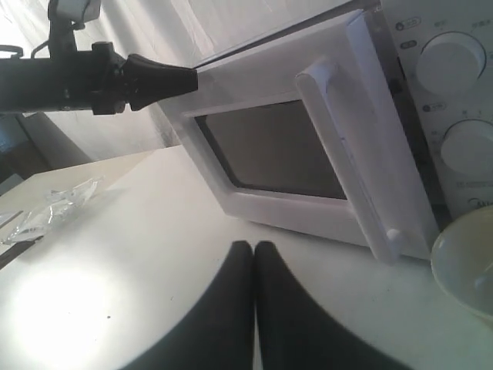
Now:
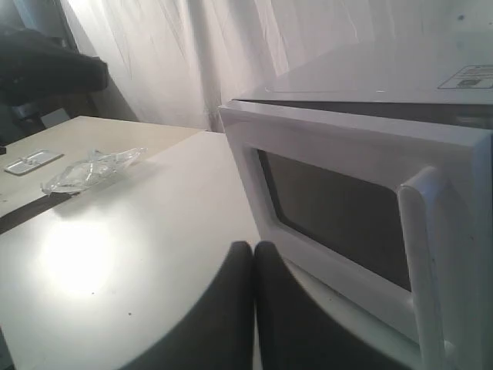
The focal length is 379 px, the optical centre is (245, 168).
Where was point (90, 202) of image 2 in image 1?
[54, 242]
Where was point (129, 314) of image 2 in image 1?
[108, 315]
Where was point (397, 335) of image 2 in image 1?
[357, 246]
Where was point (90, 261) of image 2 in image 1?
[62, 287]
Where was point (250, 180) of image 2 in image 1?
[197, 155]
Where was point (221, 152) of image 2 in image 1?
[177, 161]
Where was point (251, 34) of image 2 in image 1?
[177, 42]
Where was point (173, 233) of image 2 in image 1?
[141, 238]
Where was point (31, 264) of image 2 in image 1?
[3, 308]
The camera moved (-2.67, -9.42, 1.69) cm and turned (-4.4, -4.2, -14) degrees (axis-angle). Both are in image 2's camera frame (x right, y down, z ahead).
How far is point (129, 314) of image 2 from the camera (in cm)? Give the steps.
In image 1: (108, 315)
Lens distortion: small
Corrected for the turn = (108, 315) rotated by (4.4, 4.2, 14) degrees = (115, 247)
Disparity in y = 247 - 314 = -67 px
Pixels from centre = 247 - 168 = 79 px
Depth = (focal length × move down - pixels from centre × move ahead) / disparity = (379 × (-9.42) - 79 × 1.69) / (-67) = (-3570.18 - 133.51) / (-67) = -3703.69 / (-67) = 55.3 cm
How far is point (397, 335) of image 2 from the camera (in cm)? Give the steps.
In image 1: (357, 246)
Lens distortion: small
Corrected for the turn = (357, 246) rotated by (4.4, 4.2, 14) degrees = (367, 246)
Disparity in y = 246 - 335 = -89 px
Pixels from centre = 246 - 168 = 78 px
Depth = (focal length × move down - pixels from centre × move ahead) / disparity = (379 × (-9.42) - 78 × 1.69) / (-89) = (-3570.18 - 131.82) / (-89) = -3702 / (-89) = 41.6 cm
